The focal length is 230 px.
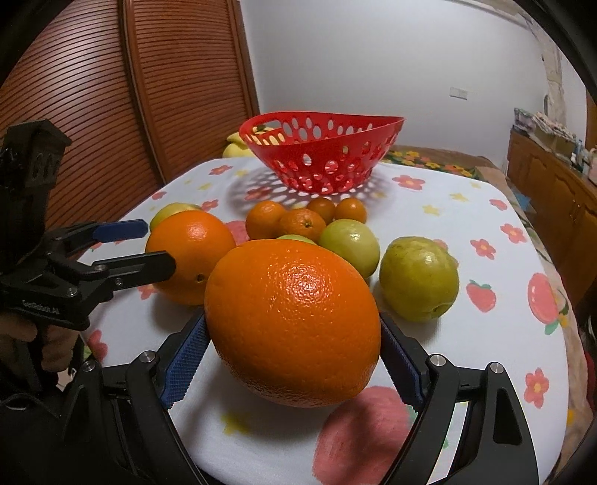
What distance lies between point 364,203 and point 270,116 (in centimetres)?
23.8

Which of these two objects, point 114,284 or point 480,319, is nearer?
point 114,284

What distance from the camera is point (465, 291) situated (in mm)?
158

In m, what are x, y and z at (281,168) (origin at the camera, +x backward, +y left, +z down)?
(-0.276, 0.014, -0.098)

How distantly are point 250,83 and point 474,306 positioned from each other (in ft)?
4.846

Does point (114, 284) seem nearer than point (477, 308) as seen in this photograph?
Yes

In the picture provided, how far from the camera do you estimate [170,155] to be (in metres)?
0.807

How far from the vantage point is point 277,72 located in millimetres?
1769

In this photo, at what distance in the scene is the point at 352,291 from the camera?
8.5 cm

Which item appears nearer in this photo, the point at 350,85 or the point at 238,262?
the point at 238,262

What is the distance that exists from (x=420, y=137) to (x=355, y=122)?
1.854m

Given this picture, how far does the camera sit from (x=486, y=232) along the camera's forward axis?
0.209 m

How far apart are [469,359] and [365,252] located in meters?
0.119

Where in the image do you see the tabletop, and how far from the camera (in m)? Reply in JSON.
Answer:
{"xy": [447, 208], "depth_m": 0.256}

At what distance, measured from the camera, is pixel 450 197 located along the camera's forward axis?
0.276 m

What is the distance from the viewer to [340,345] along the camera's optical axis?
74 millimetres

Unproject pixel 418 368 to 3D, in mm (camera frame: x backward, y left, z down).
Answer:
(-62, -43, 42)

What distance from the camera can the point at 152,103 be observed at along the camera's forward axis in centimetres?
64.4
